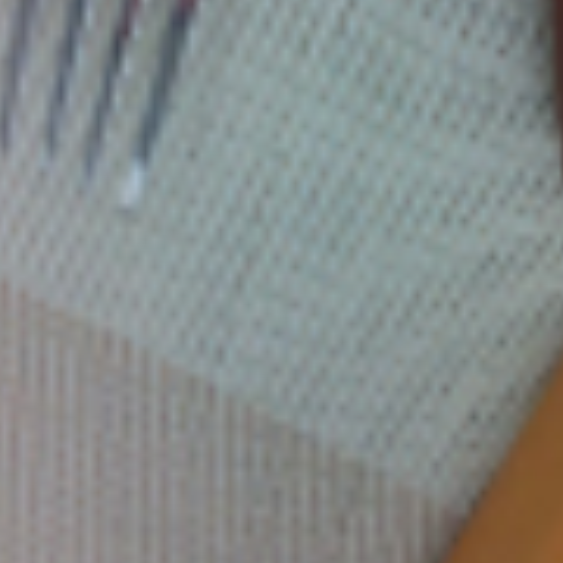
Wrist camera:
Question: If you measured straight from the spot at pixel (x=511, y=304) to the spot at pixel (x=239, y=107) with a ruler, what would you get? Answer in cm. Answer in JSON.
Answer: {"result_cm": 4.4}

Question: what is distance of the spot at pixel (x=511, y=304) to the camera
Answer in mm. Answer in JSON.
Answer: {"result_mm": 159}

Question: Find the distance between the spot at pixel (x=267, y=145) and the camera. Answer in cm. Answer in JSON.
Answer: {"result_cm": 15.2}

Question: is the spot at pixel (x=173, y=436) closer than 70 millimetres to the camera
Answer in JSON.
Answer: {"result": false}

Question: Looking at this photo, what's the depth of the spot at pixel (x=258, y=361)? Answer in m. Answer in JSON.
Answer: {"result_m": 0.160}

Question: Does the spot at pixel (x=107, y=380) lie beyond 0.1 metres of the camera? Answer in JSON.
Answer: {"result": true}

